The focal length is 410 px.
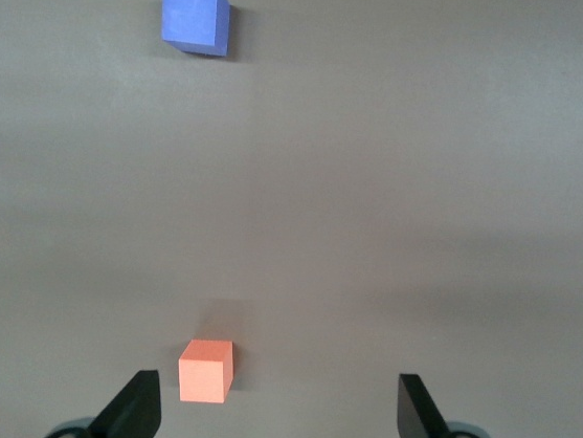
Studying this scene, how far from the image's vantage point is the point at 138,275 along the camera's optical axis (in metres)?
0.580

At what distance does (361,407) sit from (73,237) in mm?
485

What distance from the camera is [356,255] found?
554 millimetres

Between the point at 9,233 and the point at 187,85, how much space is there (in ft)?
1.074

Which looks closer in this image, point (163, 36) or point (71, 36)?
point (163, 36)

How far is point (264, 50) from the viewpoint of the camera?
0.513m

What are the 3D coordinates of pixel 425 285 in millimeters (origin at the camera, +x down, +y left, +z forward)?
(93, -188, 556)

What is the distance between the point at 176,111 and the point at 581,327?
0.636 meters

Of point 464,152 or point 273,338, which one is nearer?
point 464,152

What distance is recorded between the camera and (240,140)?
53.5cm

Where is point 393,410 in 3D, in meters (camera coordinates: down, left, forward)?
(0.290, -0.154, 0.595)

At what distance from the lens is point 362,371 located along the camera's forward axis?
587 millimetres

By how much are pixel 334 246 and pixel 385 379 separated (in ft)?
0.717

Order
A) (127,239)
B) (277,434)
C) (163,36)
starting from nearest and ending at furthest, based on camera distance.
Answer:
(163,36) < (127,239) < (277,434)

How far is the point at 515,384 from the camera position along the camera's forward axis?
0.574m

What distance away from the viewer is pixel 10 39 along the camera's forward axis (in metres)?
0.530

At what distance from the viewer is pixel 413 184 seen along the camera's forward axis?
532 mm

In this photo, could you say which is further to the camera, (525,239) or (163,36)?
(525,239)

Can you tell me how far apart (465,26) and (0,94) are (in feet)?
1.957

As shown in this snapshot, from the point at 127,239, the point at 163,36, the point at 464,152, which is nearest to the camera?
the point at 163,36

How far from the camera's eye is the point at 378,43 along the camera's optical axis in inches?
19.79

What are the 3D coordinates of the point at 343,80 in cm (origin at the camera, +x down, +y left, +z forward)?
(-17.4, -6.6, 51.3)

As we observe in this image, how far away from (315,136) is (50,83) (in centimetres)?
34.7
